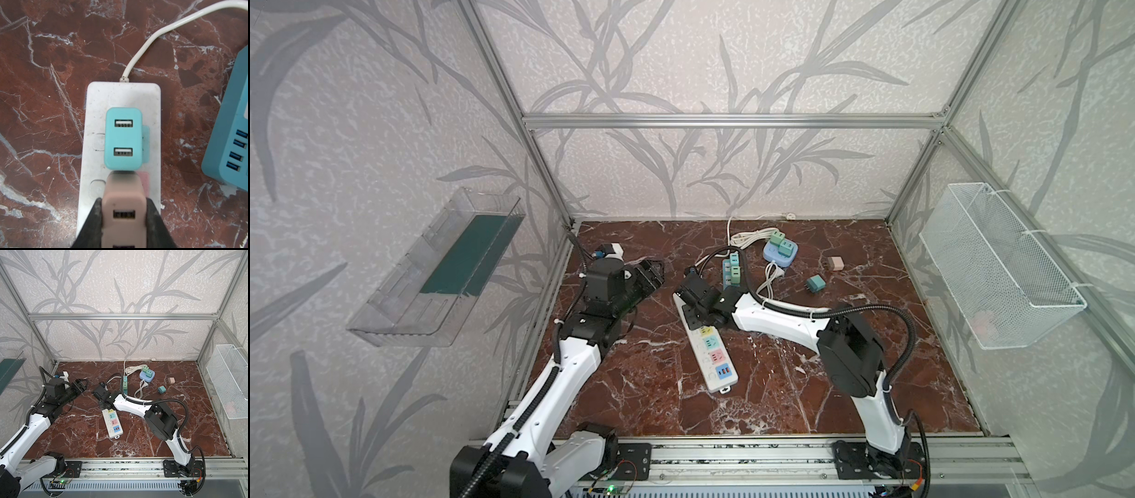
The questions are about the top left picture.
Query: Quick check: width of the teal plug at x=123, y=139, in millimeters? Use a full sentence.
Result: The teal plug at x=123, y=139 measures 25 millimeters across.
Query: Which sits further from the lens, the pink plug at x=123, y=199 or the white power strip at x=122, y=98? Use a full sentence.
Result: Between the white power strip at x=122, y=98 and the pink plug at x=123, y=199, the one lying at greater depth is the white power strip.
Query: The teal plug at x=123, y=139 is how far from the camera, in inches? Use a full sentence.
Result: Measured from the camera, the teal plug at x=123, y=139 is 4 inches away.
